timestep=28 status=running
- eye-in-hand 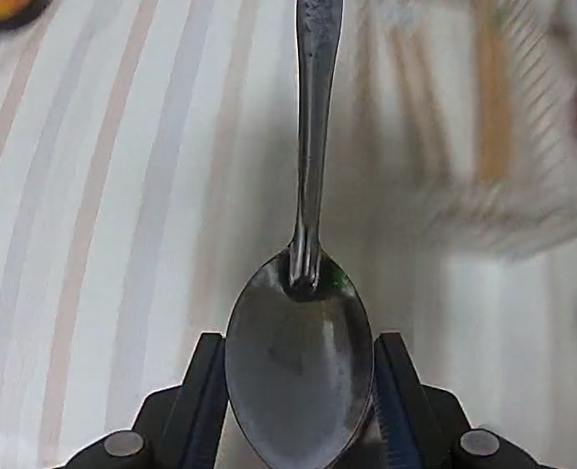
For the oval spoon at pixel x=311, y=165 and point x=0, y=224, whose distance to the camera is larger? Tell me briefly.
Point x=0, y=224 sits farther back.
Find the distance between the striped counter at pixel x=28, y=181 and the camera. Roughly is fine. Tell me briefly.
The depth is 30 centimeters.
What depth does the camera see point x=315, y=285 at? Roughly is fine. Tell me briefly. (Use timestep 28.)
I'd estimate 12 centimeters.
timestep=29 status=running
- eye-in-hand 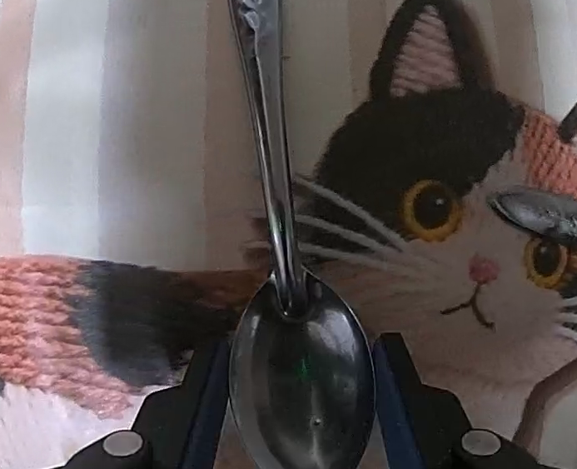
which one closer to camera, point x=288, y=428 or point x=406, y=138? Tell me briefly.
The closer one is point x=288, y=428.
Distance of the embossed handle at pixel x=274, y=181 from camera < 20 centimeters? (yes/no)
Yes.
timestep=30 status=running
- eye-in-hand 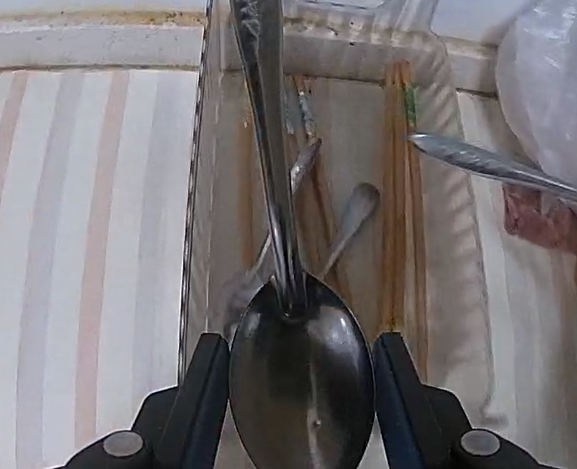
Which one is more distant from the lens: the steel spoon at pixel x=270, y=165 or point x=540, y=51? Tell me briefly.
It's point x=540, y=51.
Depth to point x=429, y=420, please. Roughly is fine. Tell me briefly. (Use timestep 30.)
Roughly 8 centimeters.
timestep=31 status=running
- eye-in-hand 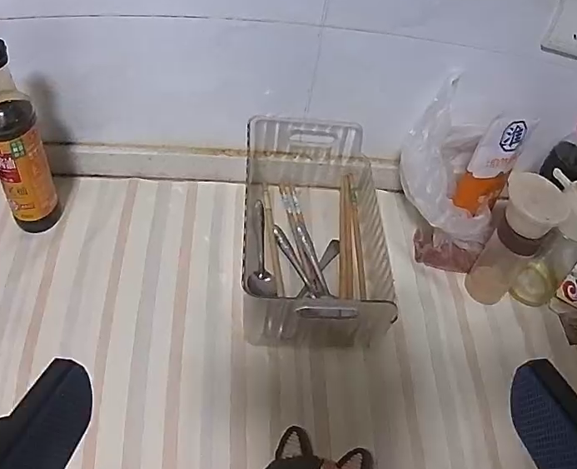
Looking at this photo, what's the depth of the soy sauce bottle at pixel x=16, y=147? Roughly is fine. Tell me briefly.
46 centimeters from the camera.
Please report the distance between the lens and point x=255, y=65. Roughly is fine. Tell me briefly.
It's roughly 53 centimeters from the lens.
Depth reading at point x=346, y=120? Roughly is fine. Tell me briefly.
60 centimeters, roughly.
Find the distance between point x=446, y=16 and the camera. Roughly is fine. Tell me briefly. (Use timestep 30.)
Point x=446, y=16 sits about 31 centimeters away.
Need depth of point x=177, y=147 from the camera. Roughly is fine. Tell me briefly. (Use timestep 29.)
Somewhere near 13 centimeters.
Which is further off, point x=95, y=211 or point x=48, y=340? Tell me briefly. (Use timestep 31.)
Point x=95, y=211 is the more distant one.
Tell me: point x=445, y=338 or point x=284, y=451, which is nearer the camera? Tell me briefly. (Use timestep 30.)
Going with point x=284, y=451.
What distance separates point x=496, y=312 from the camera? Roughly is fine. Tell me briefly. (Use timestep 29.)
That's 13 centimeters.
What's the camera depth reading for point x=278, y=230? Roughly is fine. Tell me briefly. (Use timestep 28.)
About 31 centimeters.
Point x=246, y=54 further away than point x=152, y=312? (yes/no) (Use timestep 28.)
Yes.
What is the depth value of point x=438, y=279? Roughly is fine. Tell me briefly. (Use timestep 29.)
It's 13 centimeters away.
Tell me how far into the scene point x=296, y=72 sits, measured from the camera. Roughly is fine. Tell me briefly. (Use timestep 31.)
Maybe 54 centimeters.
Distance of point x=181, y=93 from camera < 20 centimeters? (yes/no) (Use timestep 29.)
Yes.
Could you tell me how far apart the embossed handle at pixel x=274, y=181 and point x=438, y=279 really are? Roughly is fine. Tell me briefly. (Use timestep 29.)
5 centimeters or so.
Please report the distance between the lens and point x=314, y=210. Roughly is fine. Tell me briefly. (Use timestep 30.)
Somewhere near 32 centimeters.
